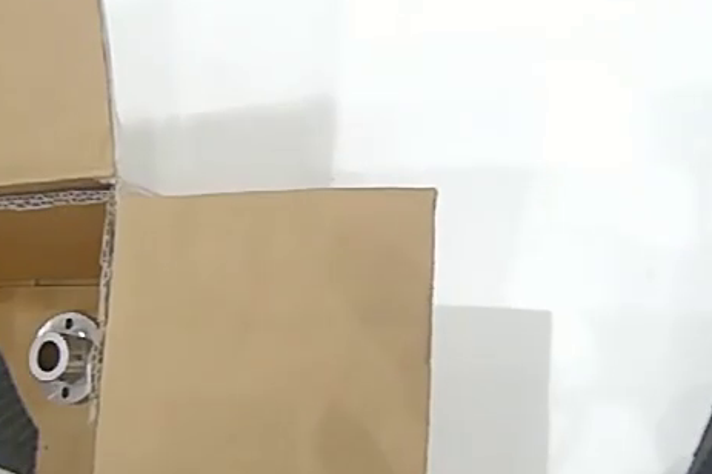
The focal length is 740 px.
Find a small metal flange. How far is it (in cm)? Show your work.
Pixel: (60, 354)
Opposite edges: (56, 401), (69, 311)
Apparent size = √((69 - 56)² + (401 - 311)²) = 91 px
Physical size ≈ 5.4 cm
Distance = focal length × physical size / apparent size = 740 × 5.4 / 91 = 43.9 cm
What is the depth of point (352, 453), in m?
0.223
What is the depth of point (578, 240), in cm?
36.8
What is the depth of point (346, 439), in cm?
22.4
